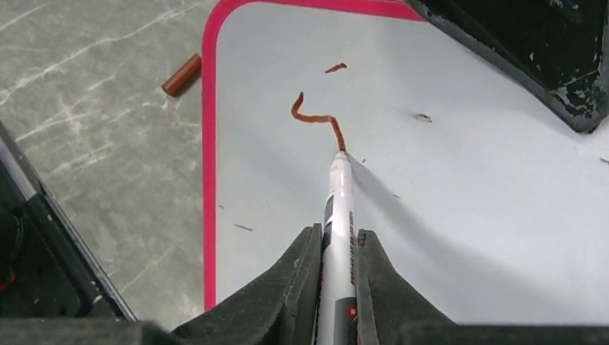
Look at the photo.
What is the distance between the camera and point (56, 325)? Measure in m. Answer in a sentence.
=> The estimated depth of point (56, 325) from the camera is 0.037 meters.
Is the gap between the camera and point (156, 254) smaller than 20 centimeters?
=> No
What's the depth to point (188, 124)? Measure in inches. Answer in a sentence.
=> The z-distance from the camera to point (188, 124) is 16.3 inches.
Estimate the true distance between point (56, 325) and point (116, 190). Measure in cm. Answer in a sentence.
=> The actual distance between point (56, 325) and point (116, 190) is close to 40.0 centimeters.
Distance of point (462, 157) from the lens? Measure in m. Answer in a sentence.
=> The estimated depth of point (462, 157) from the camera is 0.173 meters.
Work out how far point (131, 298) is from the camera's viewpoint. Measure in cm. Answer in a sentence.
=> From the viewpoint of this photo, point (131, 298) is 37.7 centimeters away.
